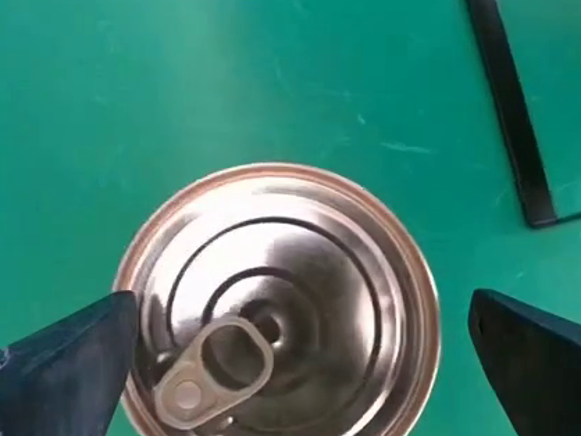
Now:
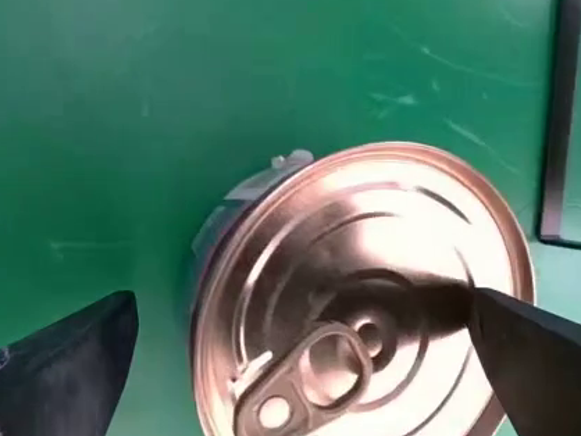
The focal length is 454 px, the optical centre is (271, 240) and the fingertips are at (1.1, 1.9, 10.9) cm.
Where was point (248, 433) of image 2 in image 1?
[167, 414]
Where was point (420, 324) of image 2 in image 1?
[313, 315]
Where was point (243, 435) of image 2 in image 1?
[164, 415]
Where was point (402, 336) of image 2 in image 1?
[308, 326]
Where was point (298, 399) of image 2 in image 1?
[205, 383]
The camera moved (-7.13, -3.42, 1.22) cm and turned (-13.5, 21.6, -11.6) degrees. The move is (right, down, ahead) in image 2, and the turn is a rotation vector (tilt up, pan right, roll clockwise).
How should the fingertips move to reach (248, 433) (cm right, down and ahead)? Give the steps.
Match in image 1: (167, 414)
Lens distortion: small
Without the rotation = (167, 414) rotated by (13.5, -21.6, 11.6) degrees = (-56, 274)
Parallax in x = -56 - 248 = -304 px
Pixels from centre = -56 - 271 = -327 px
Depth = (focal length * move right - pixels from centre * move ahead) / parallax = (454 * (-7.13) - (-327) * 1.22) / (-304) = (-3237.02 - (-398.94)) / (-304) = -2838.08 / (-304) = 9.3 cm
Right of the camera = (x - centre x) * depth / focal length = (248 - 271) * 9.3 / 454 = -0.5 cm
Down from the camera = (y - centre y) * depth / focal length = (433 - 240) * 9.3 / 454 = 4.0 cm
From the fingertips = (right, down, depth) - fingertips = (-0.5, 4.0, 9.3) - (1.1, 1.9, 10.9) = (-1.6, 2.1, -1.6) cm
Would the fingertips close on that exact spot? maybe
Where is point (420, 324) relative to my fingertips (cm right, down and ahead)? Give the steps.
Match in image 1: (313, 315)
Lens distortion: small
Without the rotation = (313, 315) rotated by (13.5, -21.6, 11.6) degrees = (133, 197)
Parallax in x = 133 - 420 = -287 px
Pixels from centre = 133 - 271 = -138 px
Depth = (focal length * move right - pixels from centre * move ahead) / parallax = (454 * (-7.13) - (-138) * 1.22) / (-287) = (-3237.02 - (-168.36)) / (-287) = -3068.66 / (-287) = 10.7 cm
Right of the camera = (x - centre x) * depth / focal length = (420 - 271) * 10.7 / 454 = 3.5 cm
Down from the camera = (y - centre y) * depth / focal length = (324 - 240) * 10.7 / 454 = 2.0 cm
From the fingertips = (right, down, depth) - fingertips = (3.5, 2.0, 10.7) - (1.1, 1.9, 10.9) = (2.4, 0.1, -0.2) cm
Would the fingertips close on that exact spot? maybe
